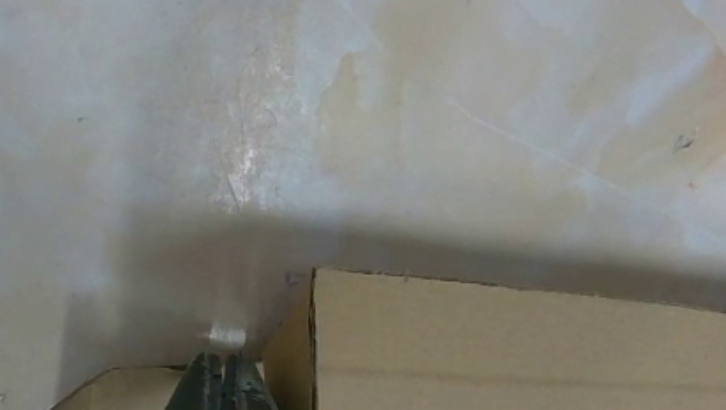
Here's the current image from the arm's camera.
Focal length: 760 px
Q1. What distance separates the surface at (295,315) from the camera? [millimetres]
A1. 160 millimetres.

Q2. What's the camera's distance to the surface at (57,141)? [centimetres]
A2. 12.7 centimetres.

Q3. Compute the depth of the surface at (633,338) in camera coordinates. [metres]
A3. 0.206 metres.

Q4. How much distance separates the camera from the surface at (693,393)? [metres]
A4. 0.232 metres.

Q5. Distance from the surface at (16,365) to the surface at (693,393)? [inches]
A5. 7.4 inches.

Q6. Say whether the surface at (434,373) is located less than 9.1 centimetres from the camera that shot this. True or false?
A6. False.

